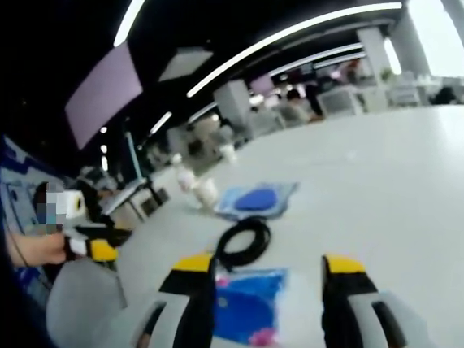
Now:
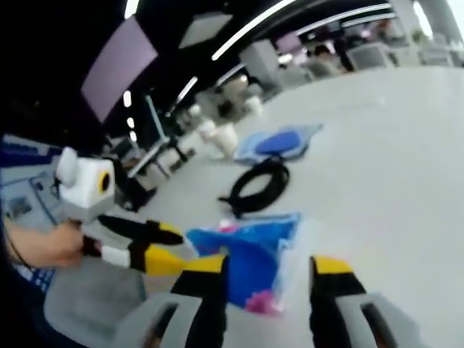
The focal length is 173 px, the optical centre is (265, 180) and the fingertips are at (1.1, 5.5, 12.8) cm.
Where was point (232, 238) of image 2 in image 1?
[230, 291]
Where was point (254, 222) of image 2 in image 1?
[245, 275]
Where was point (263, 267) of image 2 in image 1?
[261, 312]
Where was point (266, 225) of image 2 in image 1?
[257, 279]
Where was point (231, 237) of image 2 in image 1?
[229, 290]
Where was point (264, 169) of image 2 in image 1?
[247, 226]
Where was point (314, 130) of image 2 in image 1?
[290, 190]
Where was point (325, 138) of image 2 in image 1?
[302, 196]
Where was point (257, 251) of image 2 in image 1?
[255, 302]
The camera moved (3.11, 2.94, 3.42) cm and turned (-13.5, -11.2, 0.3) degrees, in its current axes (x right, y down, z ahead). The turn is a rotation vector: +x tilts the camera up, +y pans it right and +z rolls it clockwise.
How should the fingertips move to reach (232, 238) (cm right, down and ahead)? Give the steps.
In image 1: (230, 291)
Lens distortion: too large to triangulate
Depth by eye ≈ 16.7 cm
Right of the camera ≈ -3.3 cm
Down from the camera ≈ 5.9 cm
From the fingertips = (right, down, depth) − fingertips = (-3.3, 5.9, 16.7) − (1.1, 5.5, 12.8) = (-4.4, 0.4, 3.9) cm
Between the fingers? no
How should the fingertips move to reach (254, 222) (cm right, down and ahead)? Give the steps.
In image 1: (245, 275)
Lens distortion: too large to triangulate
Depth by eye ≈ 21.0 cm
Right of the camera = (x − centre x) × depth ÷ focal length = (254 − 265) × 21.0 ÷ 173 = -1.3 cm
Down from the camera = (y − centre y) × depth ÷ focal length = (222 − 180) × 21.0 ÷ 173 = 5.1 cm
From the fingertips = (right, down, depth) − fingertips = (-1.3, 5.1, 21.0) − (1.1, 5.5, 12.8) = (-2.4, -0.4, 8.2) cm
Between the fingers? no
